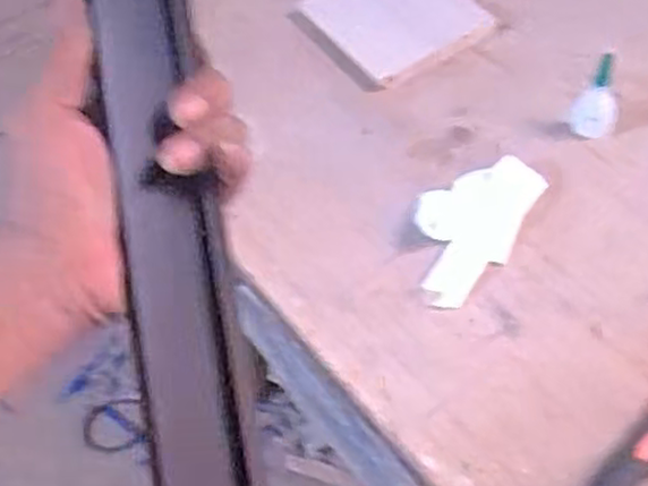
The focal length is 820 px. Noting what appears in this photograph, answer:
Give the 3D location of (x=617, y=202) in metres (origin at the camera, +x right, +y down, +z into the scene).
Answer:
(0.255, -0.036, 0.713)

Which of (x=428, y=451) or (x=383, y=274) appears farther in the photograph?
(x=383, y=274)

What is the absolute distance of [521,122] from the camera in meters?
0.786

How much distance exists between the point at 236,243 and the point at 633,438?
359mm

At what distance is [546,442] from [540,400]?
0.033m

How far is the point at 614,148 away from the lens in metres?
0.749

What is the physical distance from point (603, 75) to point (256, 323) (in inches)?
16.88

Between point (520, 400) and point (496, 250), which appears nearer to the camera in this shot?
point (520, 400)

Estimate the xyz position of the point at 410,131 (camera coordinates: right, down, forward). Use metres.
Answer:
(0.084, -0.107, 0.792)

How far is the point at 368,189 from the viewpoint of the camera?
75.3 centimetres

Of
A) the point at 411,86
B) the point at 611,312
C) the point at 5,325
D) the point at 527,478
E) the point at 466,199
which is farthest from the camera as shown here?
the point at 411,86

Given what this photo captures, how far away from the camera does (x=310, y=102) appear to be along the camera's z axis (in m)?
0.816

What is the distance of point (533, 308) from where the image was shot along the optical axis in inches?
26.11

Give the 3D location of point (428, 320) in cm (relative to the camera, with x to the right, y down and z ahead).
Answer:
(8.5, 6.3, 66.9)

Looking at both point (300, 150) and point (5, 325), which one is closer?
point (5, 325)

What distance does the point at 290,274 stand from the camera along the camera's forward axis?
709 mm

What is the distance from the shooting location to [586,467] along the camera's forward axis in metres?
0.580

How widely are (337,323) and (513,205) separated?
0.186 metres

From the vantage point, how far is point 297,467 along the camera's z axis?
54.84 inches

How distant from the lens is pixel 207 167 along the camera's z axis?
0.356m

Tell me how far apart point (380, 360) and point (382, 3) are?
0.414 m

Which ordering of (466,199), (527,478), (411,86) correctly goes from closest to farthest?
(527,478), (466,199), (411,86)

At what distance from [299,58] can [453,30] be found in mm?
162
